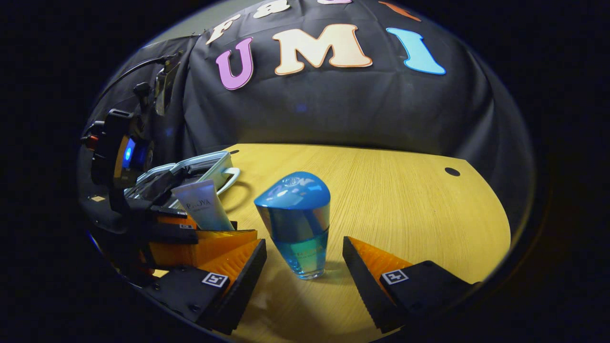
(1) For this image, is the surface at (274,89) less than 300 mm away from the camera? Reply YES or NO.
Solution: NO
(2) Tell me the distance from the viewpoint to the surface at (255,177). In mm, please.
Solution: 410
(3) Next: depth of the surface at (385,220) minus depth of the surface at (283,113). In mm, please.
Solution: -348
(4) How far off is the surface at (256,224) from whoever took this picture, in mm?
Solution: 252
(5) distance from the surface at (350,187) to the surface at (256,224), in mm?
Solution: 210
